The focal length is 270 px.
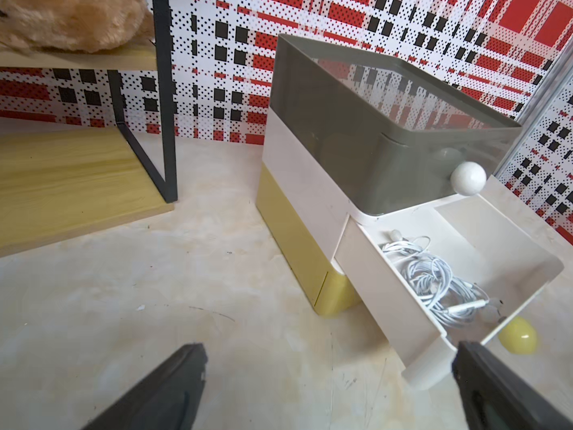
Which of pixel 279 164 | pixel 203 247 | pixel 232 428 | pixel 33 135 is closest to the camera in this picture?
pixel 232 428

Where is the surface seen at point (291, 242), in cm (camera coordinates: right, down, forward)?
(0.9, 3.1, 33.0)

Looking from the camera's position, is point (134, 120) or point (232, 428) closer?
point (232, 428)

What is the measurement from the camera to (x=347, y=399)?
0.25 m

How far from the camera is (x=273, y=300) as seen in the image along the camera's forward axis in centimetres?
31.1

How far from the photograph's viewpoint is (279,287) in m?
0.32

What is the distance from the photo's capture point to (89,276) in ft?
0.99

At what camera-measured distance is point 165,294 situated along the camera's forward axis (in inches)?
11.78

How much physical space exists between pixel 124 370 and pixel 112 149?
0.30m

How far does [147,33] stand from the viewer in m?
0.26

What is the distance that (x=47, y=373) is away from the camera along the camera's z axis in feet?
0.79

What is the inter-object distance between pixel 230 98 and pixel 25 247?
347 mm

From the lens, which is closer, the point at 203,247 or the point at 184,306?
the point at 184,306

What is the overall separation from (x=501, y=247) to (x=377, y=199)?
8.03 inches

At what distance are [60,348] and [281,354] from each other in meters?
0.18

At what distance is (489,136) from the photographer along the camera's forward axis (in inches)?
8.31

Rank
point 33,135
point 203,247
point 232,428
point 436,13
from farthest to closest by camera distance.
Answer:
point 436,13 → point 33,135 → point 203,247 → point 232,428

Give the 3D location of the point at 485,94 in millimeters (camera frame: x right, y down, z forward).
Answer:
(493, -280, 590)

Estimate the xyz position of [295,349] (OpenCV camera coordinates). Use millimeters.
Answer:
(12, 124, 276)

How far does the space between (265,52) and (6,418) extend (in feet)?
1.62

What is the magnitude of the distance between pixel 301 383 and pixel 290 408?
0.83 inches

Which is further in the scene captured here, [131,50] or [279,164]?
[279,164]

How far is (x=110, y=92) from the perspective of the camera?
483 mm
